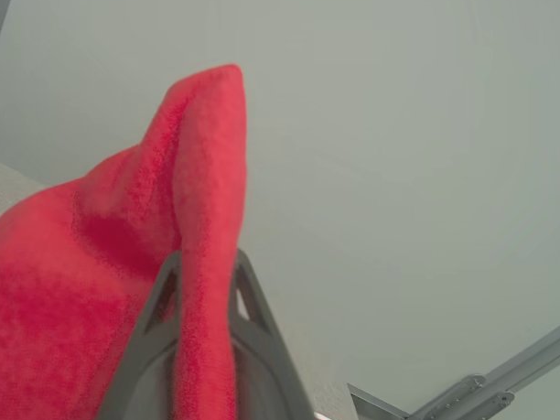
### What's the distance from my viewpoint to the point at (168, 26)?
54.3 centimeters.

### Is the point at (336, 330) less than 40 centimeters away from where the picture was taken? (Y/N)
N.

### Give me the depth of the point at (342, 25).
56.0 centimeters.

